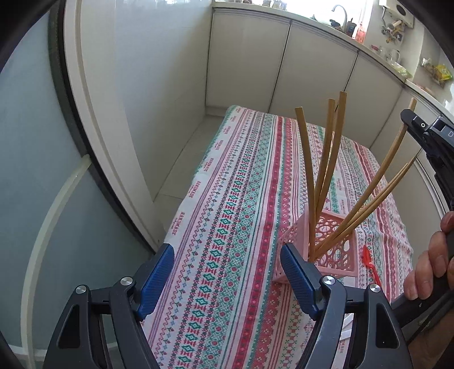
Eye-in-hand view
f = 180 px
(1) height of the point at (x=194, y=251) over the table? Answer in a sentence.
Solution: Its height is 0 millimetres.
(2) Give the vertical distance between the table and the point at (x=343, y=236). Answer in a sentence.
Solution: It's 93 millimetres up.
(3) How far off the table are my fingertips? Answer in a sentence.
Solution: The tips are 117 millimetres up.
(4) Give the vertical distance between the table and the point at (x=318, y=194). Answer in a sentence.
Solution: It's 122 millimetres up.
